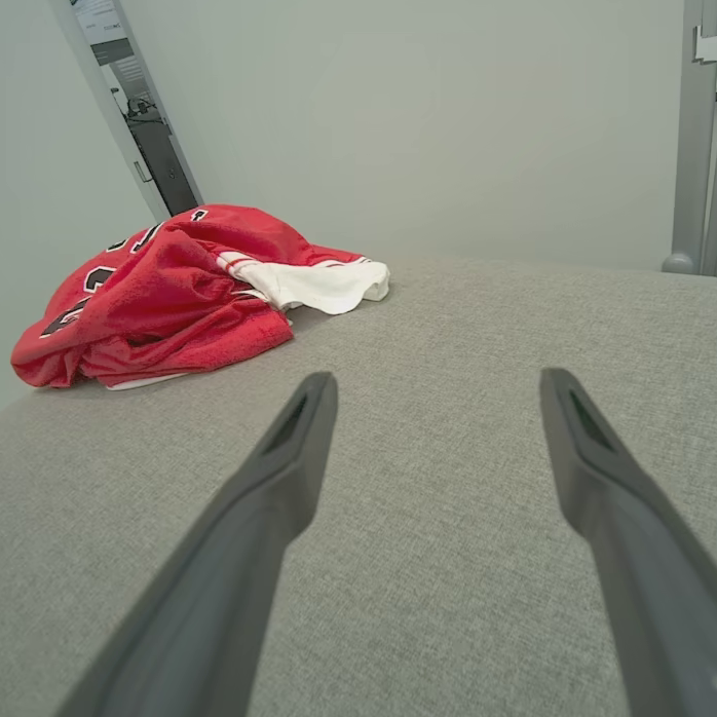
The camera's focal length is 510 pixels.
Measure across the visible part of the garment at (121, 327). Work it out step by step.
True size ~ 27.9 cm
Endpoints: (17, 374), (310, 243)
Size in the image = sqrt((310 - 17)**2 + (374 - 243)**2) = 321 px
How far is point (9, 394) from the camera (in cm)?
74.9
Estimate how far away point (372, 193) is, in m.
0.88
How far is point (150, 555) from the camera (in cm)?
24.9
